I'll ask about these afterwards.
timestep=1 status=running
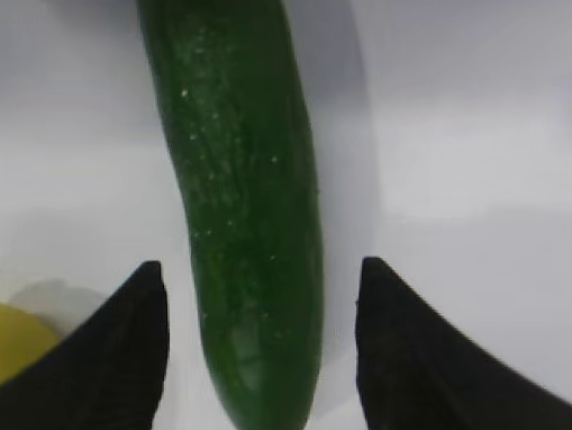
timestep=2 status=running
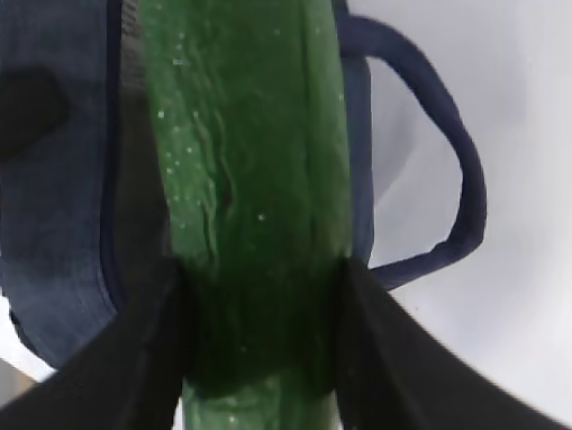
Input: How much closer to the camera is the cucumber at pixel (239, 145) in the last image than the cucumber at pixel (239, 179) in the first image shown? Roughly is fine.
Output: 0.04 meters
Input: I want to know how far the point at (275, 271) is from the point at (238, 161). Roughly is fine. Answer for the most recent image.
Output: about 0.02 meters
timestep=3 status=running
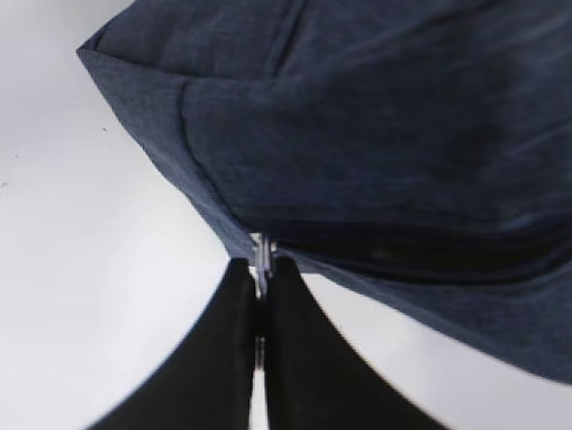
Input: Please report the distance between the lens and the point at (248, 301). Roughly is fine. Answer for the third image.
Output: about 0.10 meters
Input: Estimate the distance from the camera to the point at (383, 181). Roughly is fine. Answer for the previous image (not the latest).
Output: about 0.38 meters
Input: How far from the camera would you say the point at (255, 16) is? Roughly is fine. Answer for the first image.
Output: about 0.13 meters
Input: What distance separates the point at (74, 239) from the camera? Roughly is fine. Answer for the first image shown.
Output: about 0.18 meters
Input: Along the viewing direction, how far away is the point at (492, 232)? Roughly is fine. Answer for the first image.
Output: about 0.20 meters
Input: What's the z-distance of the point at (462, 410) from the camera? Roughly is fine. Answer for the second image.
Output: about 0.07 meters
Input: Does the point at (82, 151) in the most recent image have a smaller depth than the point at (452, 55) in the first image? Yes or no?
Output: no
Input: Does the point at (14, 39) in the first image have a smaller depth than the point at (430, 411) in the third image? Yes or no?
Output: yes
